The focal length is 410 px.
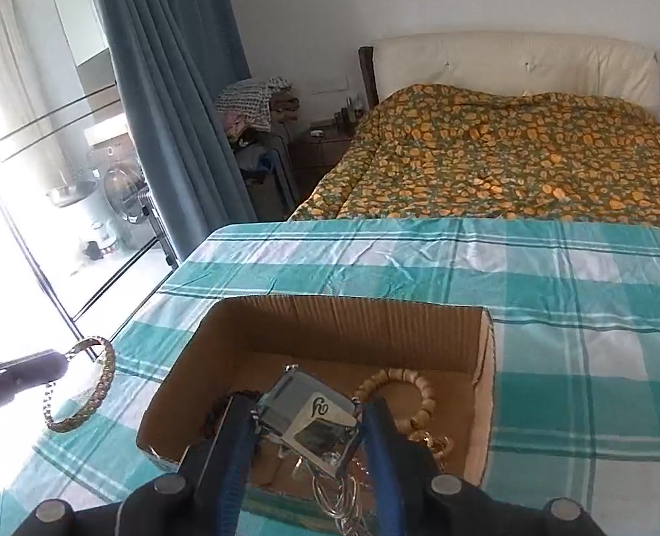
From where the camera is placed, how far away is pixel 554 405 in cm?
33.8

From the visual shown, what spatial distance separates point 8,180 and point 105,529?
3.162 m

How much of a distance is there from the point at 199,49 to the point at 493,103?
1640 mm

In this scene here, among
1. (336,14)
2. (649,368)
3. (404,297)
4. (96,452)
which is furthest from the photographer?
(336,14)

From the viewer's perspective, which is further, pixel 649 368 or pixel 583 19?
pixel 583 19

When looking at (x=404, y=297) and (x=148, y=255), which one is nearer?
(x=404, y=297)

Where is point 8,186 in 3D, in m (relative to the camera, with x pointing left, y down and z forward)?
(2.271, -0.640, 2.179)

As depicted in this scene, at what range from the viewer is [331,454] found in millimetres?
106

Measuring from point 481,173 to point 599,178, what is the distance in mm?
489

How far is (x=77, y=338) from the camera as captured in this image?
1567mm

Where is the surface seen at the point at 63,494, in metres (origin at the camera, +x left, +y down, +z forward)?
(0.311, 0.260, 0.343)

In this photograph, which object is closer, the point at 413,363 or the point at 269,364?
the point at 413,363

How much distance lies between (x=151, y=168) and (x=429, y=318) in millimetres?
1672

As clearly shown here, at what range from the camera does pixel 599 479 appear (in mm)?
260

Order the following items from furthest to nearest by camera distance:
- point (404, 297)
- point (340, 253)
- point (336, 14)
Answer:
point (336, 14) → point (340, 253) → point (404, 297)

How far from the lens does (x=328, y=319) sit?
0.413m

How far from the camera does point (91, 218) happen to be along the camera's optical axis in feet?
8.568

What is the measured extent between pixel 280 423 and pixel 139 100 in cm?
182.8

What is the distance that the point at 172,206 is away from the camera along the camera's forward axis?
5.878 ft

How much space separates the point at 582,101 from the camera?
5.369ft

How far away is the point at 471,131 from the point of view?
1741 mm

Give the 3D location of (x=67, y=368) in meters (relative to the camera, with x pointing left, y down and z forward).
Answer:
(0.165, 0.061, 0.211)

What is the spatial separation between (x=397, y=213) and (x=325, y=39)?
151.5 centimetres
